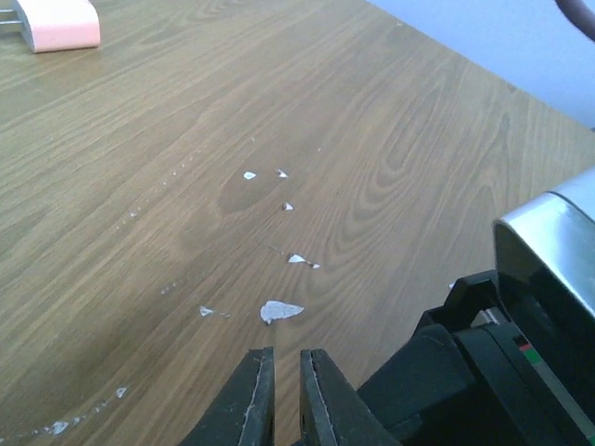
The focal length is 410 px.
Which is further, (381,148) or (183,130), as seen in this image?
(381,148)

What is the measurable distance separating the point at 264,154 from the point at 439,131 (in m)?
0.174

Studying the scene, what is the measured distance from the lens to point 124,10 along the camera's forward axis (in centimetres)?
32.1

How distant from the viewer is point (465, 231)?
0.952 feet

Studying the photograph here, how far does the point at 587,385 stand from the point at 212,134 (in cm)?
23.8

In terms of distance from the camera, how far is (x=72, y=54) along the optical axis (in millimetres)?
271

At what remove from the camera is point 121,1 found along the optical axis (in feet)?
1.077

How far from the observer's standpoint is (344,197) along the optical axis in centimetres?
27.2

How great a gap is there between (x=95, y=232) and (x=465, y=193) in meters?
0.260

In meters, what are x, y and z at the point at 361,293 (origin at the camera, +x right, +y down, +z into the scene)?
(0.036, 0.040, 0.229)

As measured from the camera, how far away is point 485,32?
48.8 cm

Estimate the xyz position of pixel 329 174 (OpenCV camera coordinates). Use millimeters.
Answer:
(22, -33, 281)

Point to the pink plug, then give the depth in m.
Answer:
[54, 19], 0.251 m

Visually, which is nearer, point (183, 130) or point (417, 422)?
point (417, 422)

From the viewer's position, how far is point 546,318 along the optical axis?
0.075 m

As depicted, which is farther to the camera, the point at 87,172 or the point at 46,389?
the point at 87,172

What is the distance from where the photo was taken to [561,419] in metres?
0.096

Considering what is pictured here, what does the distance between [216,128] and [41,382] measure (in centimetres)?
17.9
